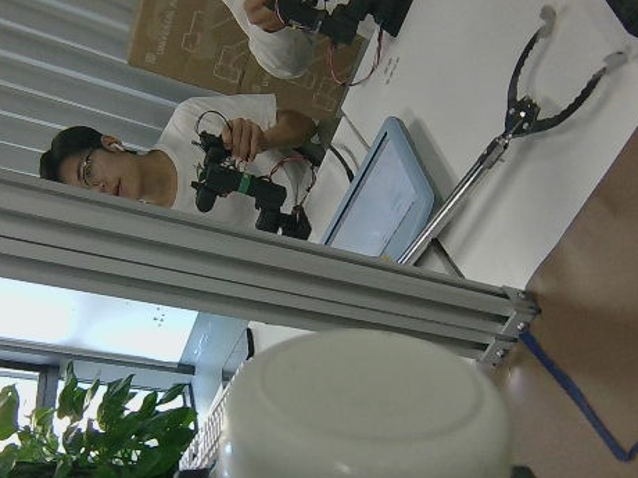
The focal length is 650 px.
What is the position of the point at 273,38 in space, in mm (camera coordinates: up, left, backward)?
(441, 99, -1434)

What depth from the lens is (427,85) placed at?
3.068 feet

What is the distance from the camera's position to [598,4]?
66.9 cm

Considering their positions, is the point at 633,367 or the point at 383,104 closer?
the point at 633,367

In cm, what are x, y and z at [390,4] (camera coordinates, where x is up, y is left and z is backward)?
(37.1, -11.3, -104.0)

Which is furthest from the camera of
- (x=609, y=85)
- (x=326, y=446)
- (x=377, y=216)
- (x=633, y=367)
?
(x=377, y=216)

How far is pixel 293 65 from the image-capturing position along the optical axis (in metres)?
1.49

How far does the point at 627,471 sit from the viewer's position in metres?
0.44

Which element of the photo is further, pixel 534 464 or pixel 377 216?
pixel 377 216

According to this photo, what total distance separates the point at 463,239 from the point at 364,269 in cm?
34.2

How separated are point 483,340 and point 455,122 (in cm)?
39.2

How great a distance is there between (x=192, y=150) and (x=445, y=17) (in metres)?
0.74

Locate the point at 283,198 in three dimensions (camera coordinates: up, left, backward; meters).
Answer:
(0.075, 0.066, -1.206)

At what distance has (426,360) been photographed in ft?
0.44

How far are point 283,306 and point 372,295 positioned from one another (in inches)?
2.69

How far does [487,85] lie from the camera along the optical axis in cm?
80.9

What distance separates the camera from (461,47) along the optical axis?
34.55 inches

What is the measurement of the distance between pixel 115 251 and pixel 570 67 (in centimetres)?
51.5

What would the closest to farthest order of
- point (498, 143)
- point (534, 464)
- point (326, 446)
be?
point (326, 446) → point (534, 464) → point (498, 143)

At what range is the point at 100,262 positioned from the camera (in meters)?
0.41

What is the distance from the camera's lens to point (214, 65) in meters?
2.82

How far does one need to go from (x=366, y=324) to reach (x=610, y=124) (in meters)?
0.32
